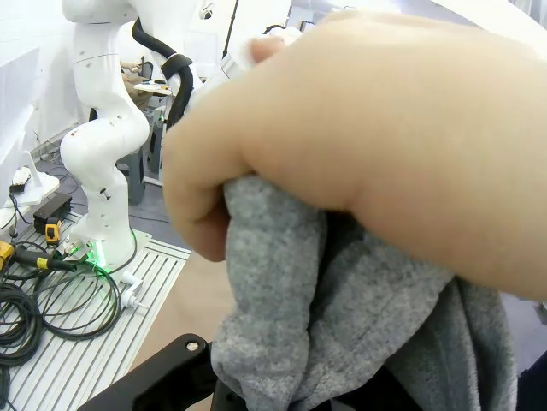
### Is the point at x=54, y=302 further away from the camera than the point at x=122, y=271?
no

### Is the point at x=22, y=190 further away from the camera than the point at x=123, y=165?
no

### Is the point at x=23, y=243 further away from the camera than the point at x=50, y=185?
no

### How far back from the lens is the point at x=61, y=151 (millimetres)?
524 mm

